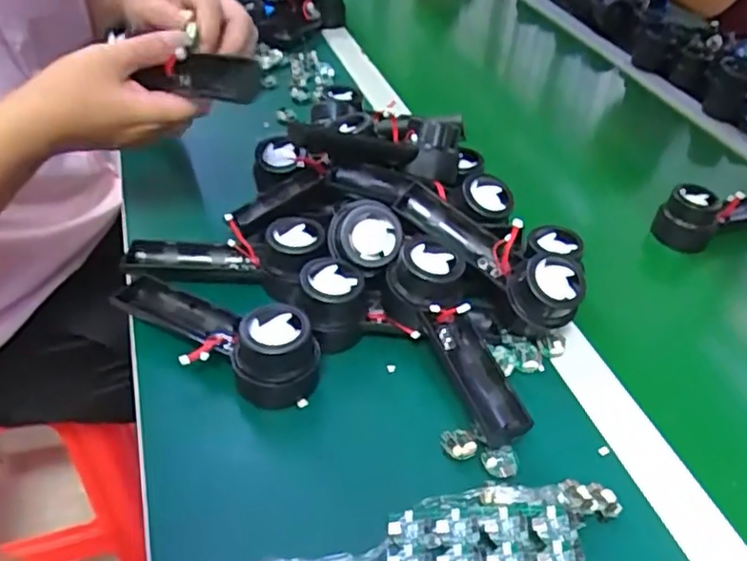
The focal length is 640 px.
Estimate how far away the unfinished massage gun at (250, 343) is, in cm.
46.2
